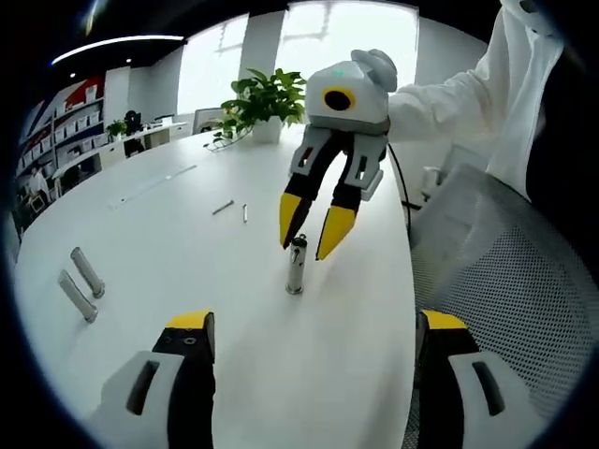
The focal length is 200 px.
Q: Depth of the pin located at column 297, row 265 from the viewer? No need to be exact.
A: 175 millimeters
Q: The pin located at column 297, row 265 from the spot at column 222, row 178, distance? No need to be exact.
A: 356 millimeters
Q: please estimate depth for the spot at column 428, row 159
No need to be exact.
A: 2013 millimeters
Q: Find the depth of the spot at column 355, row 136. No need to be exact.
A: 177 millimeters
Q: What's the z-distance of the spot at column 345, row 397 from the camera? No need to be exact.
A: 112 millimeters
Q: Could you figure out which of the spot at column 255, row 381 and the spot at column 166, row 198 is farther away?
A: the spot at column 166, row 198
